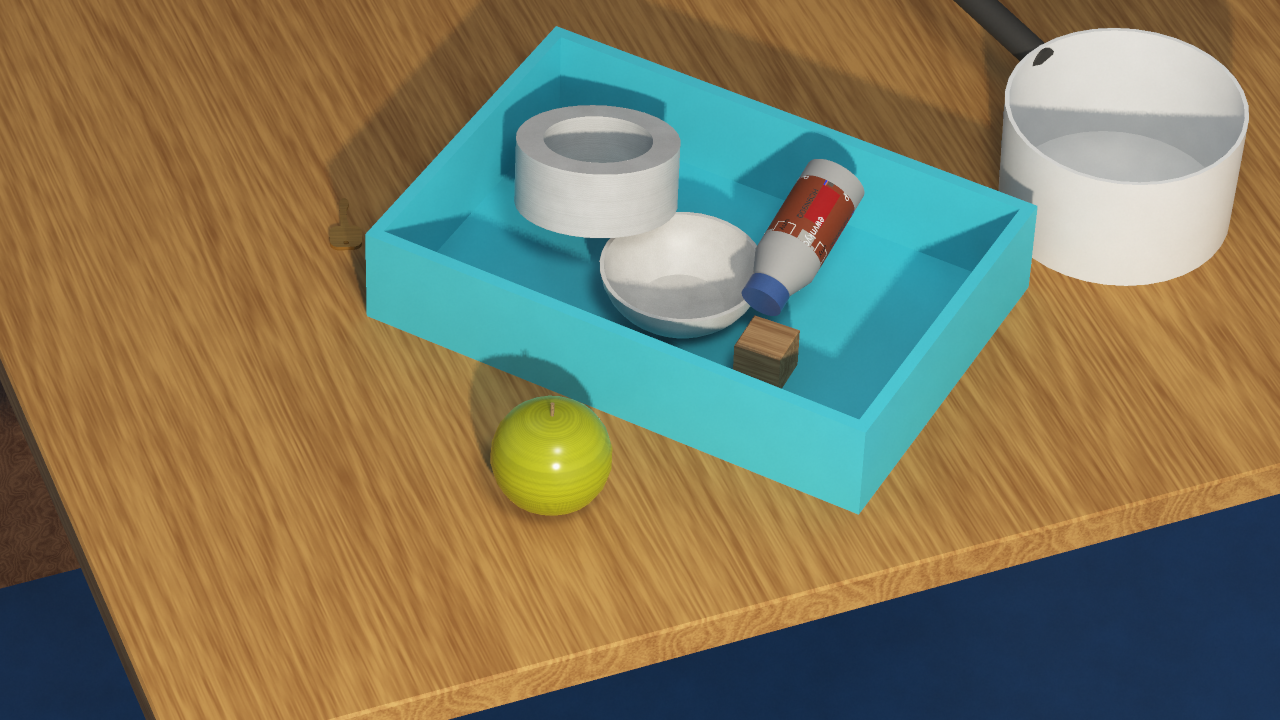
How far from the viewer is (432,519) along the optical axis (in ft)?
10.086

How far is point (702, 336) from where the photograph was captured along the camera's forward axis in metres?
3.206

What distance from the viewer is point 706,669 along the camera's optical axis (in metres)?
4.240

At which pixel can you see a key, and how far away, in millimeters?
[345,231], 3275 millimeters

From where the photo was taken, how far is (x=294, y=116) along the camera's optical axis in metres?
3.369

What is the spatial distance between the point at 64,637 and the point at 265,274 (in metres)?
1.082

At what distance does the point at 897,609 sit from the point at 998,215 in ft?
3.719

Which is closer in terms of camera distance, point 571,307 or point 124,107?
point 571,307

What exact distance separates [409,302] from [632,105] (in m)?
0.253

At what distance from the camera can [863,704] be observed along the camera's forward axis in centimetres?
421.3

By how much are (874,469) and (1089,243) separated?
26.7 cm

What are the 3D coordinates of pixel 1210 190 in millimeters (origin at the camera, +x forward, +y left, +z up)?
(3224, -393, 117)

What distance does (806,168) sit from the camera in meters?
3.200

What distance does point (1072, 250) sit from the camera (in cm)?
324.8

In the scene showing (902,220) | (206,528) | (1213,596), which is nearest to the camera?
(206,528)

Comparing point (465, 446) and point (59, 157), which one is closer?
point (465, 446)

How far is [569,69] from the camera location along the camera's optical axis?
10.959 feet

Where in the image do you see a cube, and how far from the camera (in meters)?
(767, 351), 3.147 meters

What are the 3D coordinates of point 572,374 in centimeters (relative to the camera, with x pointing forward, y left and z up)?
(314.6, 4.5, -1.0)
